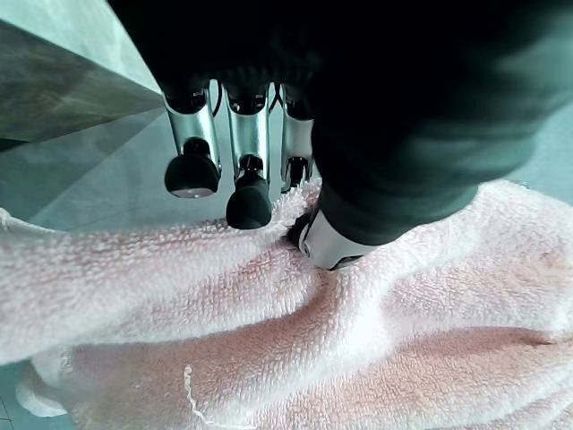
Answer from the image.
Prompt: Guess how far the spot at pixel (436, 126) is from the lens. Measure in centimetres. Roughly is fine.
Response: 5 cm

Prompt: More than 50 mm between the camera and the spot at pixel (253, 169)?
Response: yes

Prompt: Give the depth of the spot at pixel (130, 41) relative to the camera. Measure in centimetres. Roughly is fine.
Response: 18 cm

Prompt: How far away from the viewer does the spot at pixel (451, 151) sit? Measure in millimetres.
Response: 52 mm

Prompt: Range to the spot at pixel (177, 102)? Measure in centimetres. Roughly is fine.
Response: 11 cm

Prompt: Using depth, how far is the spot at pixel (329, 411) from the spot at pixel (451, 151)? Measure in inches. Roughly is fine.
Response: 5 in

